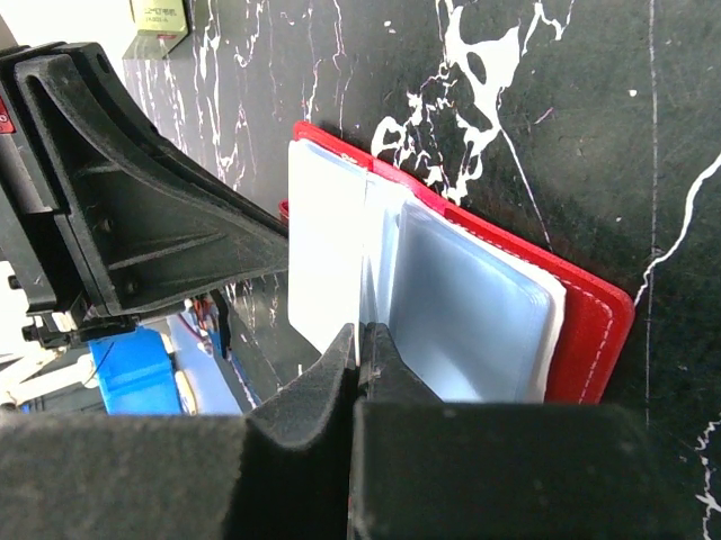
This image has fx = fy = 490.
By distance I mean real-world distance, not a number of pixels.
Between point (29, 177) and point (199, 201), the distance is 6 centimetres.
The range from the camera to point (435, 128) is 15 centimetres.
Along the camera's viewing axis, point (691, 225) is 9 centimetres out.
